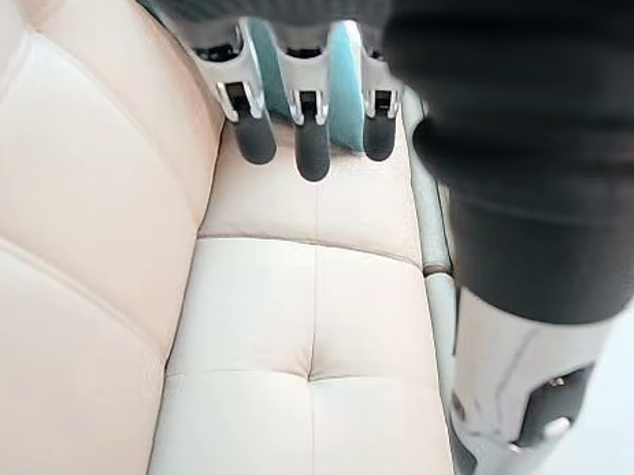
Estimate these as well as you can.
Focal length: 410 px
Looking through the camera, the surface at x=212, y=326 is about 63 centimetres away.
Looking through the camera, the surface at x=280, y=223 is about 75 centimetres away.
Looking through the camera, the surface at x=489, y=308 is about 6 centimetres away.
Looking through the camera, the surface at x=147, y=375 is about 53 centimetres away.
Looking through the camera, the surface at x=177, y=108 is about 67 centimetres away.
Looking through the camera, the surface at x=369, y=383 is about 61 centimetres away.
